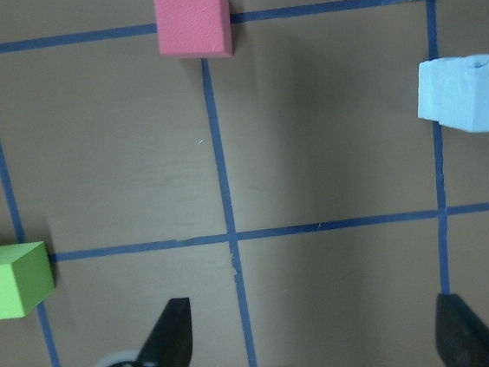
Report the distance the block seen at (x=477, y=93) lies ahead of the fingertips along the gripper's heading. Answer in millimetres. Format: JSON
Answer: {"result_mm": 172}
